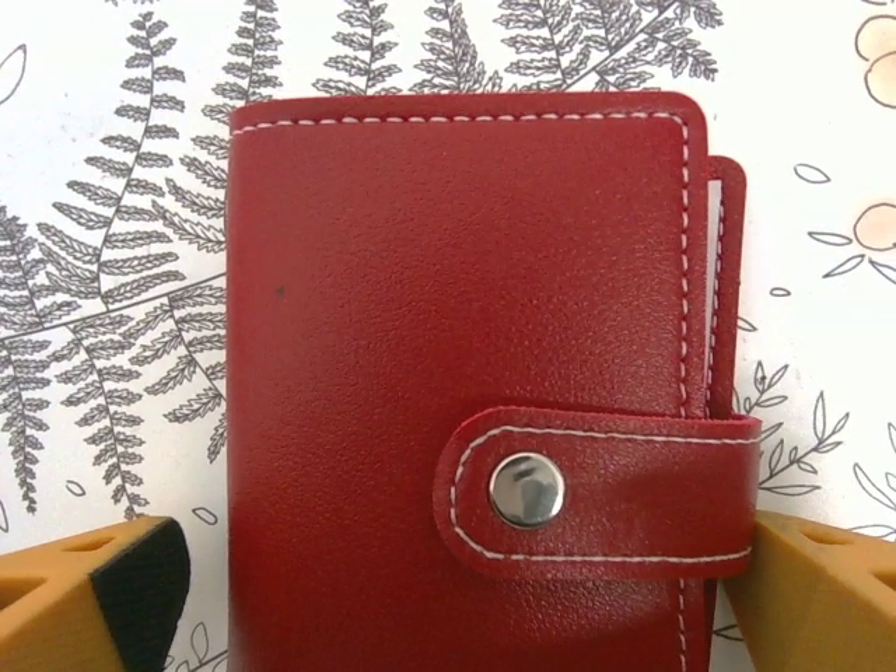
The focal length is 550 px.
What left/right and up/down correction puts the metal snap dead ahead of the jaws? 0.9 centimeters to the right; 2.4 centimeters up.
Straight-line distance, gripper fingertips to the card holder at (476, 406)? 3.3 centimeters.
